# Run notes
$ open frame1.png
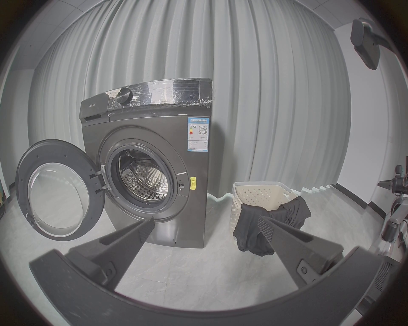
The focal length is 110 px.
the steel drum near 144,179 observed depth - 0.714 m
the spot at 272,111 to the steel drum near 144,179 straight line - 1.161 m
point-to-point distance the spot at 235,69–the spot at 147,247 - 1.461 m
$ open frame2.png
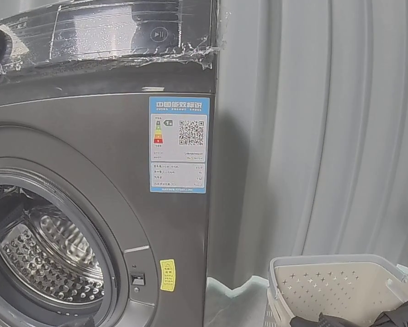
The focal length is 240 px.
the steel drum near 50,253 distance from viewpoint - 0.572 m
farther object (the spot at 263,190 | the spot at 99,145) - the spot at 263,190
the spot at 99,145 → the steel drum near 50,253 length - 0.515 m
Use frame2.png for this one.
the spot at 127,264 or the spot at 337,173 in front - the spot at 127,264
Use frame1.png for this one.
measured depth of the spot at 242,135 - 0.921 m
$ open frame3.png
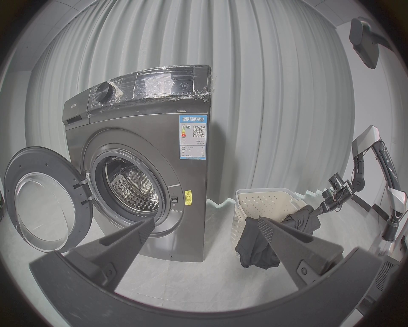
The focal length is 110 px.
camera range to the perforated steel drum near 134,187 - 0.622 m
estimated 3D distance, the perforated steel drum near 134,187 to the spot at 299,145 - 1.427 m
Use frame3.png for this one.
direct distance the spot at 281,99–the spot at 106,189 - 1.262 m
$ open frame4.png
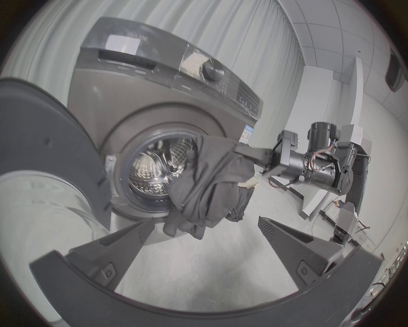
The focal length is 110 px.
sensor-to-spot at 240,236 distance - 0.752 m
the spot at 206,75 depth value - 0.222 m
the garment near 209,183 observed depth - 0.203 m
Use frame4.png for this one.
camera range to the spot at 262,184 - 1.957 m
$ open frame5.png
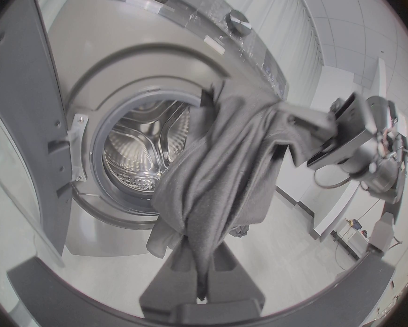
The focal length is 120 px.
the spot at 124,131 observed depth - 0.423 m
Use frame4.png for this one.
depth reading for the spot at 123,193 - 0.279 m
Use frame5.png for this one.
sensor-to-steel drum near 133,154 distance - 0.481 m
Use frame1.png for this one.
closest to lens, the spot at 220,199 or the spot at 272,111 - the spot at 272,111
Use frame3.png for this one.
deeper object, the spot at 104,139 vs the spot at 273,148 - the spot at 273,148
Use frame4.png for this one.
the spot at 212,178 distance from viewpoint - 0.200 m
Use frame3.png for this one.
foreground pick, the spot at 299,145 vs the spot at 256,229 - the spot at 256,229
